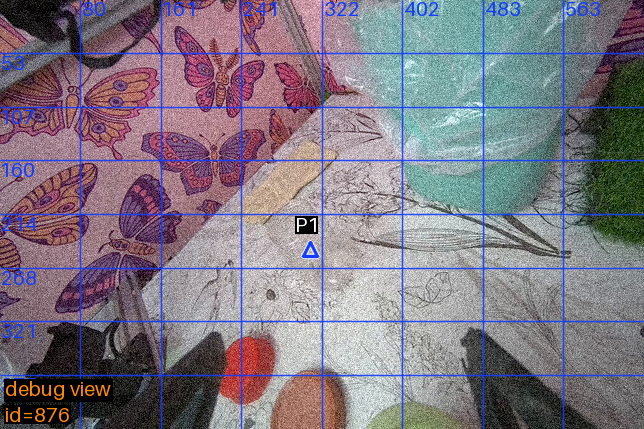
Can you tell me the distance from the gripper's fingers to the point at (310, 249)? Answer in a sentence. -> Distance is 20.3 cm.
